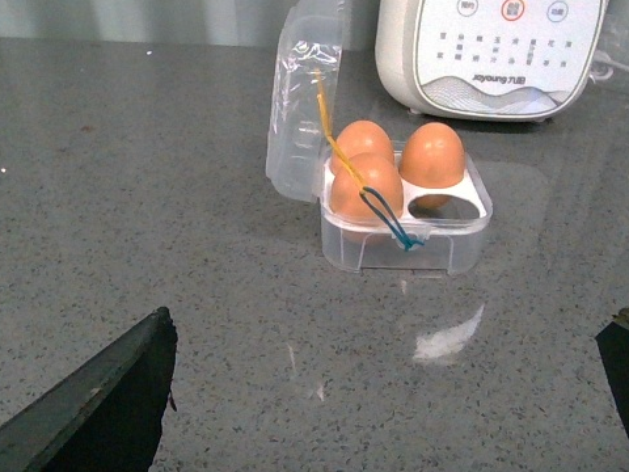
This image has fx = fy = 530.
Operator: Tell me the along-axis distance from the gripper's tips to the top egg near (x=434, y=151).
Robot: 227 mm
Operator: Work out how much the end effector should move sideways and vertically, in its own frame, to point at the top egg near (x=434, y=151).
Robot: right by 50 mm; down by 59 mm
